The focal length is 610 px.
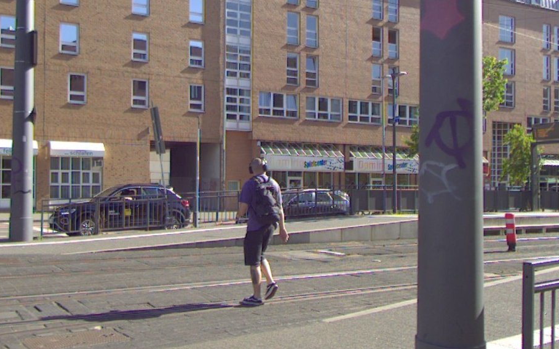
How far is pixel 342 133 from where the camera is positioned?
45.4 metres

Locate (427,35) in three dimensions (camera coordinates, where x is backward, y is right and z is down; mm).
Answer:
(-3397, 792, -724)

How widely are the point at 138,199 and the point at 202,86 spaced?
23673mm

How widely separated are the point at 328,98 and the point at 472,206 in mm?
42107

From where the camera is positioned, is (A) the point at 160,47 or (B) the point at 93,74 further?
(A) the point at 160,47

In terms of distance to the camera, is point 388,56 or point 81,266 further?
point 388,56

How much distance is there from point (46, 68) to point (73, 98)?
2214 millimetres

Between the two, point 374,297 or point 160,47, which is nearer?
point 374,297

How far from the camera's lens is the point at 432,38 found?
134 inches

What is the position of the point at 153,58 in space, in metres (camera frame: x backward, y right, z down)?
(-37.01, -7.86, -6.94)

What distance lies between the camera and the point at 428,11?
3.42 m

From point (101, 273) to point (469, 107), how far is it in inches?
269

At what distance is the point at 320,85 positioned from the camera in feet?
145

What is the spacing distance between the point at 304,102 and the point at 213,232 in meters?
30.6

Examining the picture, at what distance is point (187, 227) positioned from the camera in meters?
15.7

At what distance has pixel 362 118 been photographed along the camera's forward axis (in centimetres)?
4671

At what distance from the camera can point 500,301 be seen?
6915 mm

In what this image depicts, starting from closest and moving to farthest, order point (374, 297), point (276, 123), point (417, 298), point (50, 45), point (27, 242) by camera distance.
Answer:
point (417, 298) → point (374, 297) → point (27, 242) → point (50, 45) → point (276, 123)

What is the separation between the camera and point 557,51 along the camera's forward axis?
196ft

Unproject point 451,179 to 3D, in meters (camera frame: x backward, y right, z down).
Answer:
(-3.36, 0.91, 0.03)

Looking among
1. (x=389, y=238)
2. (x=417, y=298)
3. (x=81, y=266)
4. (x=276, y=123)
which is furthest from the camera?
(x=276, y=123)

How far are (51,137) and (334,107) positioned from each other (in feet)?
68.5

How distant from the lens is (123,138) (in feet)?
118
